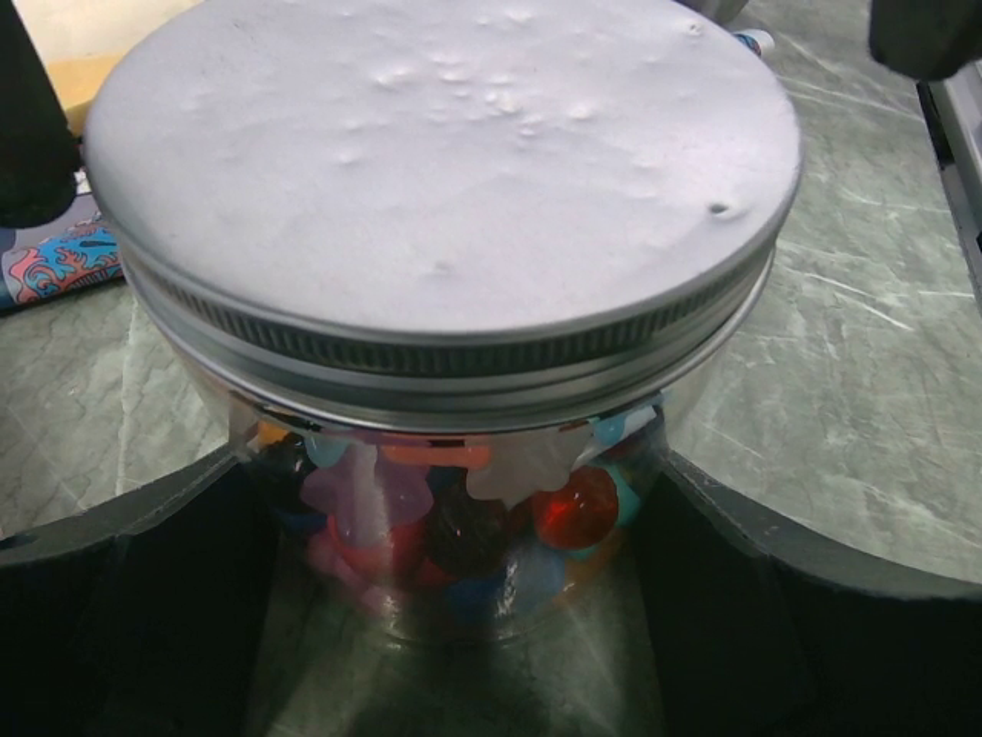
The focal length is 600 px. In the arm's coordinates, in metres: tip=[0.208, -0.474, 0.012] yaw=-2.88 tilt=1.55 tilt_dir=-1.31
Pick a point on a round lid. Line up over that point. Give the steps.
Round lid: at (465, 214)
Spot straight below the gripper: (465, 443)
Offset right in the picture ≈ 0.001 m
Offset up in the picture ≈ -0.032 m (measured in the arm's xy plane; from this camera angle, the point appears above the landing spot)
Picture right, in the arm's axes = (cos(yaw), sin(yaw)) = (cos(-2.88), sin(-2.88)) = (-0.966, -0.259)
Picture up, in the arm's axes = (-sin(yaw), cos(yaw)) = (0.259, -0.966)
Move = offset right × picture right + offset up × picture up = 0.001 × (-0.966, -0.259) + (-0.032) × (0.259, -0.966) = (-0.009, 0.031) m
Goal = tip + move = (0.208, -0.474) + (-0.009, 0.031) = (0.199, -0.443) m
Length of the move = √((-0.009)² + 0.031²) = 0.032 m
Already lined up (within 0.02 m)? 0.032 ≥ 0.02, so no
